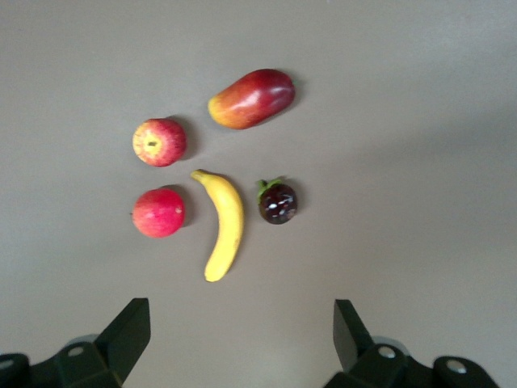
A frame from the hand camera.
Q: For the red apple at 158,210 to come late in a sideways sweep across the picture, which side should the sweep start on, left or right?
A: right
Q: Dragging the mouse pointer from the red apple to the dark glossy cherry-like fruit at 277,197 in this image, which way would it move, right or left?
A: right
